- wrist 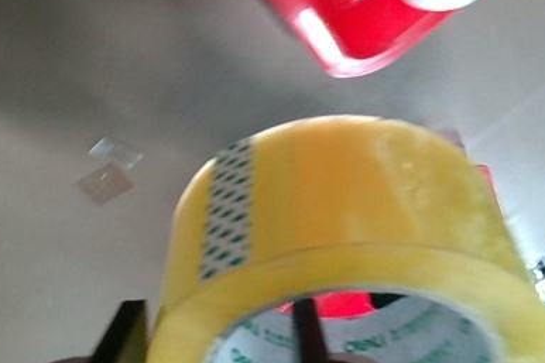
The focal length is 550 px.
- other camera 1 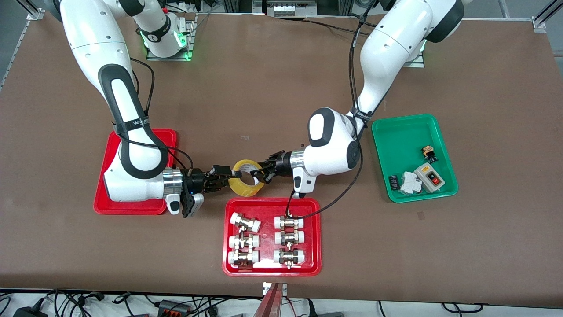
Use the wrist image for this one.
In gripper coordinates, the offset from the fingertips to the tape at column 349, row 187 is 3.3 cm to the right, 5.0 cm up and 3.1 cm back.
